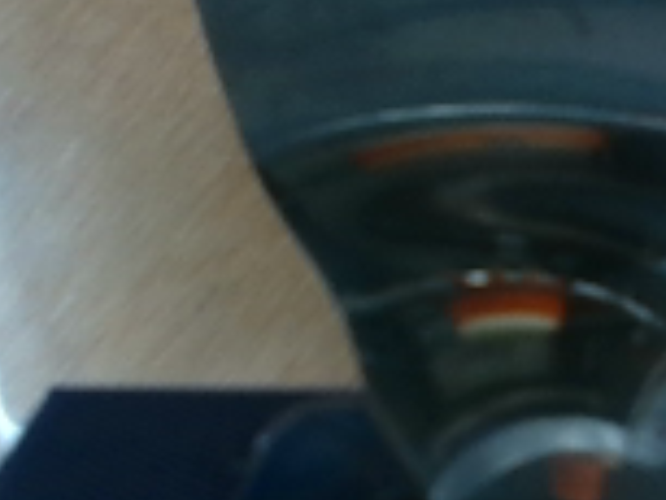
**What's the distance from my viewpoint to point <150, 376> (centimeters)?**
25.2 cm from the camera.

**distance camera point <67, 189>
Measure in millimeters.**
250 mm or so.

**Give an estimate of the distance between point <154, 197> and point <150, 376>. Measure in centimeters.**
My estimate is 3.4 cm.

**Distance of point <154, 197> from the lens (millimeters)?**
The depth is 250 mm.

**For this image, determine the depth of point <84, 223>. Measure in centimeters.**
It's 25.0 cm away.

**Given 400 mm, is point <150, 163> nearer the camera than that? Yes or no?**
yes

